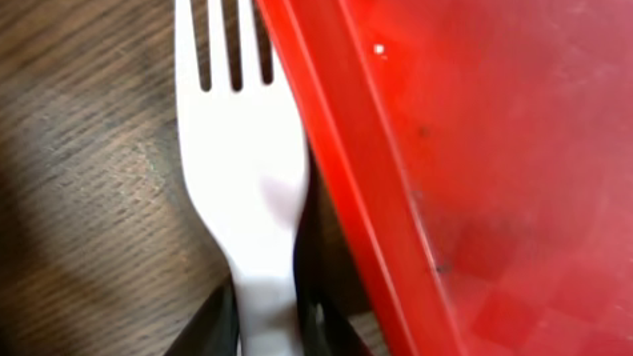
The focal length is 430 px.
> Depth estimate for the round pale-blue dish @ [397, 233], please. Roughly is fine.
No round pale-blue dish visible
> Along the viewing direction, how far away is the spot at pixel [59, 323]? Roughly is fine.
10 cm
> What distance separates the spot at pixel [471, 202] from the camera? Roughly is fine.
10 cm
> Locate the white plastic fork with one point.
[241, 154]
